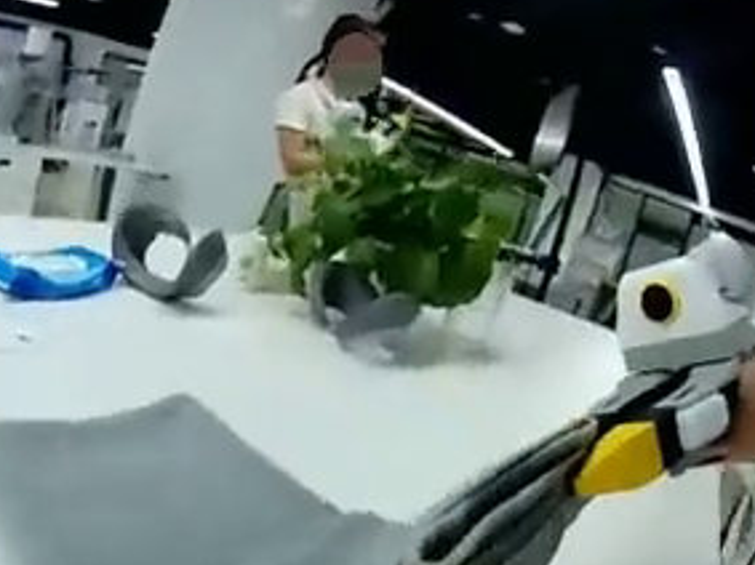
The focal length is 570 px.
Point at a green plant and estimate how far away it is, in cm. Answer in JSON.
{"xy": [404, 211], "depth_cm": 76.5}
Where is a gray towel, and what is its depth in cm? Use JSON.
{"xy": [172, 550], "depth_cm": 26.3}
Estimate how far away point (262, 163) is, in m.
3.34
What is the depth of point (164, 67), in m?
3.27
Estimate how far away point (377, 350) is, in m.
0.75
